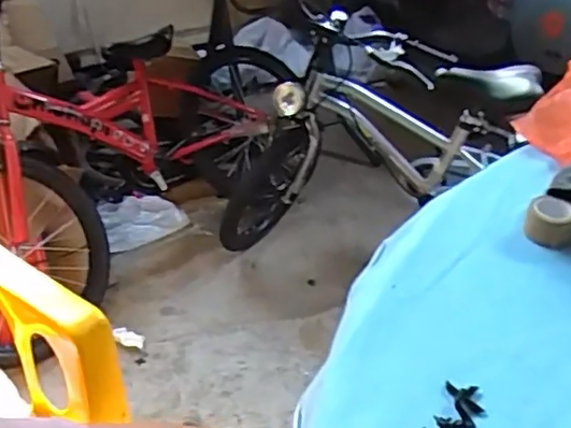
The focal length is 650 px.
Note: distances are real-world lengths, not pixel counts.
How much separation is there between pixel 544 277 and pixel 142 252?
61.05 inches

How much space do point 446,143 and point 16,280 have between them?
111.6cm

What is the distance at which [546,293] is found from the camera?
48.4cm

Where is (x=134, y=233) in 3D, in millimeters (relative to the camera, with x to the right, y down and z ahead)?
(-467, 62, 1981)

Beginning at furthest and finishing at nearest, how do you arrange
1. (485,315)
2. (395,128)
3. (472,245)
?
(395,128)
(472,245)
(485,315)

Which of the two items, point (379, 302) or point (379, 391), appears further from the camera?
point (379, 302)

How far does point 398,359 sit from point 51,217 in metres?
1.40

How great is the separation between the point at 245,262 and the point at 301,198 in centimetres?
39.5

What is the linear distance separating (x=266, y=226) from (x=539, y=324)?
153.2 centimetres

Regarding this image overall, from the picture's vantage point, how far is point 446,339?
1.481ft

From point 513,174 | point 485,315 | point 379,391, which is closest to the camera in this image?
point 379,391

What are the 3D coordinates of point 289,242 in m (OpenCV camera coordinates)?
(0.012, 0.085, 1.920)

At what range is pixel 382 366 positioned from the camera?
430mm

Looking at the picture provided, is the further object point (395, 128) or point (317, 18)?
point (395, 128)

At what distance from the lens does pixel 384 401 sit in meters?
0.40

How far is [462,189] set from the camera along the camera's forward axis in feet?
1.96

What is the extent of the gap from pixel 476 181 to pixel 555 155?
0.09 meters

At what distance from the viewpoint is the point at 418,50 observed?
1.32 m

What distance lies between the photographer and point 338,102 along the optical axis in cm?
156.6

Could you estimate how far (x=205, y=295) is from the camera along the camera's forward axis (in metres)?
1.75

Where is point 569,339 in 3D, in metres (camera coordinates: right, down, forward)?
(0.190, 0.084, 0.444)

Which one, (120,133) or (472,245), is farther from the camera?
(120,133)

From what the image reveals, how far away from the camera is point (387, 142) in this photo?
1.66m
